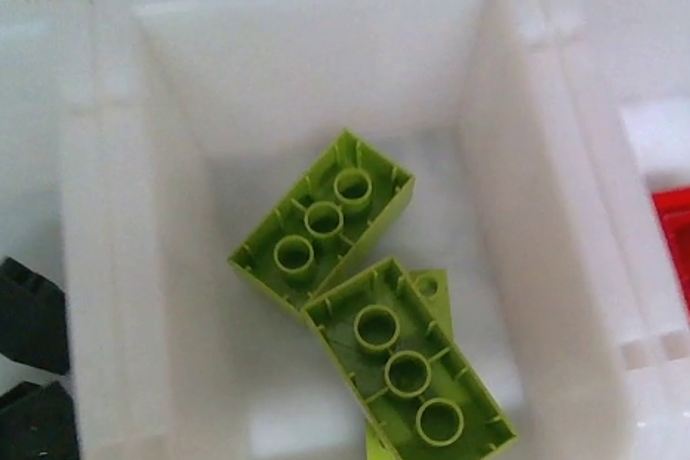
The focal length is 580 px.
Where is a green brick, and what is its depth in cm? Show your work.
Position in the image: (322, 228)
Endpoints: (265, 291), (385, 158)
Size in the image = √((385 - 265)² + (291 - 158)²) = 179 px
True size ≈ 6.3 cm
Distance from the camera = focal length · true size / size in the image = 580 · 6.3 / 179 = 20.4 cm
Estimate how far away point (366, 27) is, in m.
0.17
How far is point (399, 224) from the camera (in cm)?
22.2
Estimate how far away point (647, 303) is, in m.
0.14
